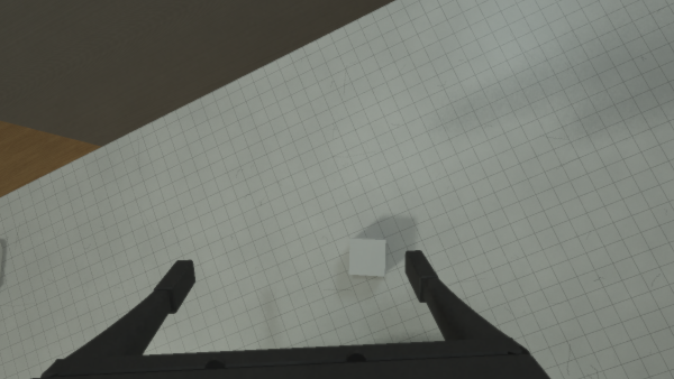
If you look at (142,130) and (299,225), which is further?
(142,130)

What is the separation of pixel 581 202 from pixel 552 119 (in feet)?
0.197

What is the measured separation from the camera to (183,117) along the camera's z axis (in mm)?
321

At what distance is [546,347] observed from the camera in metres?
0.261

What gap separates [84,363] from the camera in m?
0.094

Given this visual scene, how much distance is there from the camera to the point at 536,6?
281mm

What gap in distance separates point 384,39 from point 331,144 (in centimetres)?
9.0

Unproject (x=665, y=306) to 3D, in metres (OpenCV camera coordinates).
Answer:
(0.209, 0.075, 0.251)

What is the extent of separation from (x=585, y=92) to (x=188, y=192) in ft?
1.000

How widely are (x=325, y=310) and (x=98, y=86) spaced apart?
765 millimetres

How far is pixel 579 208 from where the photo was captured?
0.265 m

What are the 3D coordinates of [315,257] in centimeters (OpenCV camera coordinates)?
(-1.7, 5.1, 29.2)

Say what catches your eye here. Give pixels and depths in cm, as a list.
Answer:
- block (367, 256): 26.1 cm

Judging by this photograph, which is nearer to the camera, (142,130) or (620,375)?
(620,375)

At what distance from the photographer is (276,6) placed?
778 mm

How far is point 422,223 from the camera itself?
281 millimetres

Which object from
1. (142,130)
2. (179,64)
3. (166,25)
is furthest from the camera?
(179,64)

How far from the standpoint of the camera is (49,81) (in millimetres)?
720
